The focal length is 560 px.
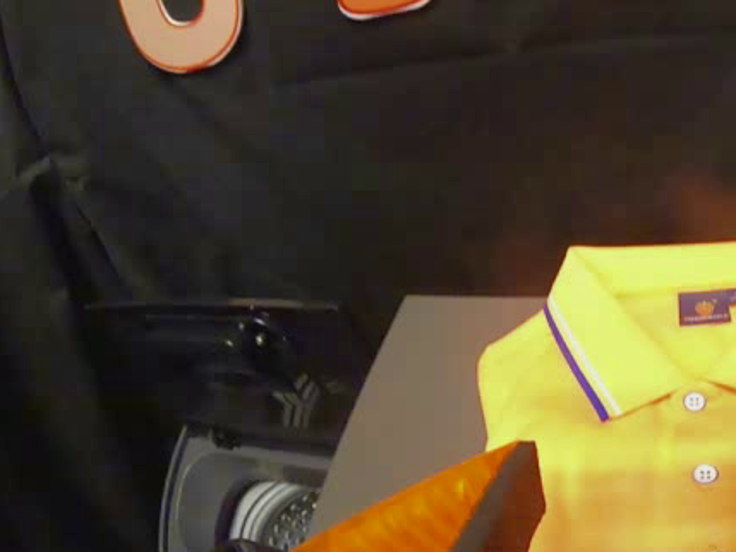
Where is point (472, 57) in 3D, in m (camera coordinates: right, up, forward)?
(0.106, 0.294, 0.620)

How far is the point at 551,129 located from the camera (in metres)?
0.645

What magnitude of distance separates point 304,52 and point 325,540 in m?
0.715

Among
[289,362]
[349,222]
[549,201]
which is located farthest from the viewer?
[349,222]

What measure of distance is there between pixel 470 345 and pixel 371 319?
729mm

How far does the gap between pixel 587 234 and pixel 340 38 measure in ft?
1.498

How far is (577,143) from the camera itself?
25.35 inches

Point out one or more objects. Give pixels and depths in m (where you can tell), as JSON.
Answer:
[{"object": "grey tabletop", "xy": [414, 393], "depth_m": 0.329}, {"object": "dark lid", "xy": [217, 342]}, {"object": "washing machine", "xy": [242, 496], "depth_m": 0.726}, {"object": "folded yellow polo shirt", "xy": [688, 479]}]

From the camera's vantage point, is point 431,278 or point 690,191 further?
point 431,278

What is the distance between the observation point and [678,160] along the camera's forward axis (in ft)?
1.970

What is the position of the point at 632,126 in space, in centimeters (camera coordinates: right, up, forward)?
(30.7, 20.9, 59.6)

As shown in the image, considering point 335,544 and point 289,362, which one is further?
point 289,362

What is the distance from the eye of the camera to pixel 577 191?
692mm

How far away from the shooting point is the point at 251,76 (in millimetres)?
779

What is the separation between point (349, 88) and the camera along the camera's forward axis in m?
0.721

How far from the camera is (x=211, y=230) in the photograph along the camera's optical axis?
107.0 cm

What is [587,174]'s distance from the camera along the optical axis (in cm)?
66.8

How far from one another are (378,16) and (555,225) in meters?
0.403
